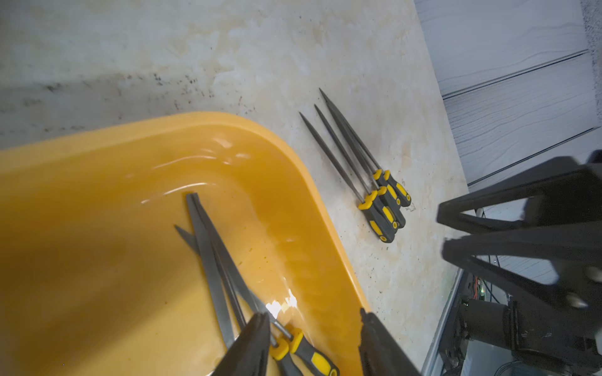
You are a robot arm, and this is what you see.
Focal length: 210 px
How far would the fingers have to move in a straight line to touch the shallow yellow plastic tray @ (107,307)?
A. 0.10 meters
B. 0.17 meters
A.
